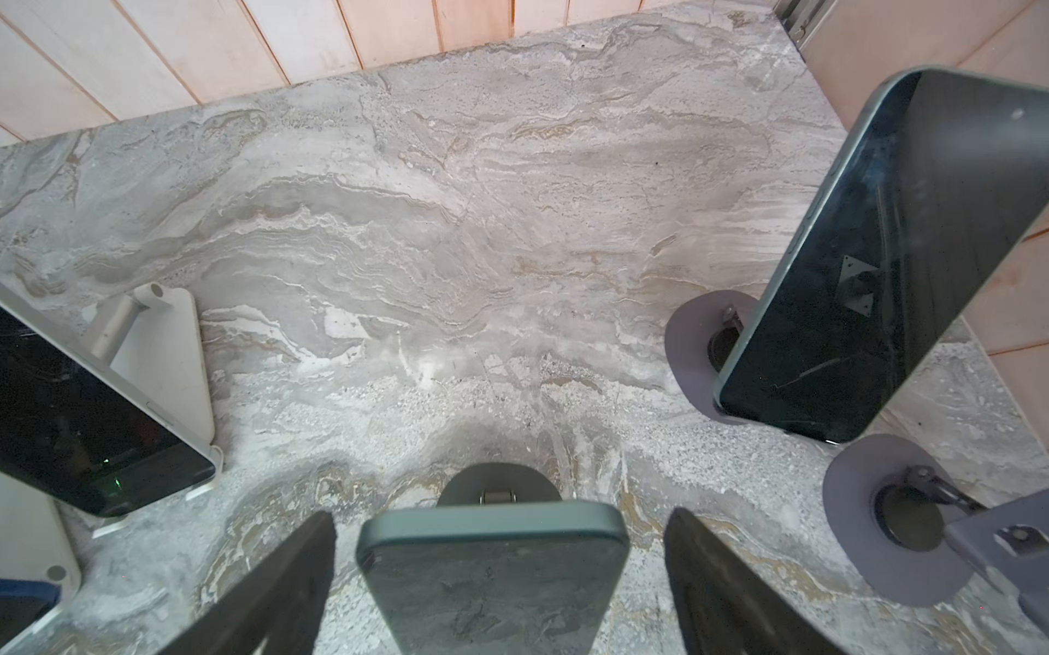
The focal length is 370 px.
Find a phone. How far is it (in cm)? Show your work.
Pixel: (486, 578)
Edges: (364, 577), (618, 577)
Size in pixels = 618 - 364 = 254 px
Actual size ≈ 6.8 cm
Depth = focal length × actual size / size in pixels = 370 × 6.8 / 254 = 9.9 cm
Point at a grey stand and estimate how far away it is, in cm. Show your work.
Pixel: (708, 321)
Edges: (701, 412), (714, 291)
Size in pixels = √((714 - 701)² + (412 - 291)²) = 122 px
Actual size ≈ 8.0 cm
Depth = focal length × actual size / size in pixels = 370 × 8.0 / 122 = 24.3 cm
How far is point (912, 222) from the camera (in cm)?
14.4
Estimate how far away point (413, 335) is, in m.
0.255
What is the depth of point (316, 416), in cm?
24.1
